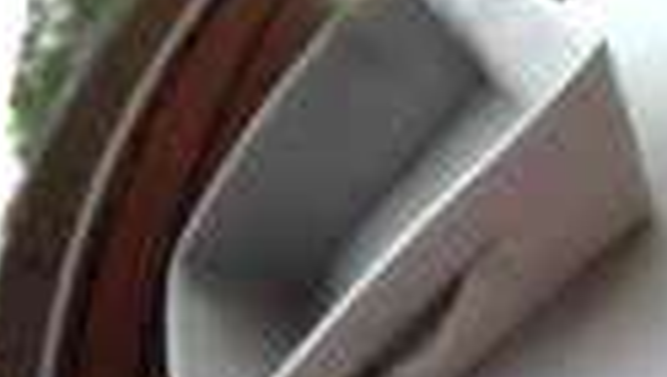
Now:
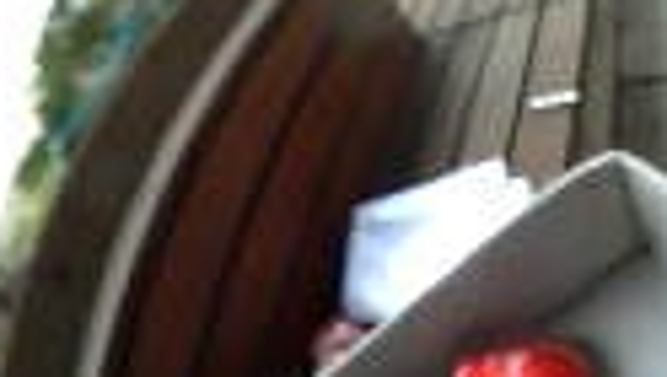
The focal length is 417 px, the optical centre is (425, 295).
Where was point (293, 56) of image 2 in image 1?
[228, 40]
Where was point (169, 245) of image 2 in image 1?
[118, 216]
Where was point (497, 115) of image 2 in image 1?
hidden
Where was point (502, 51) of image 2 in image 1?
hidden
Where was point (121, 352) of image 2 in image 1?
[77, 318]
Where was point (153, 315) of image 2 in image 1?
[105, 281]
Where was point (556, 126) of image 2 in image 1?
hidden
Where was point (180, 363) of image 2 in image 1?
[133, 326]
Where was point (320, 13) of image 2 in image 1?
out of view
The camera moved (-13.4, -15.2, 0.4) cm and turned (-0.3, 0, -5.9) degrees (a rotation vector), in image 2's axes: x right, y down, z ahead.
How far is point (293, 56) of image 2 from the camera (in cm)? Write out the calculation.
Match in image 1: (228, 40)
Lens distortion: too large to triangulate
Depth: about 103.4 cm
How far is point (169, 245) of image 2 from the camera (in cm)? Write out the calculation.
Match in image 1: (118, 216)
Lens distortion: too large to triangulate
Depth: about 82.9 cm
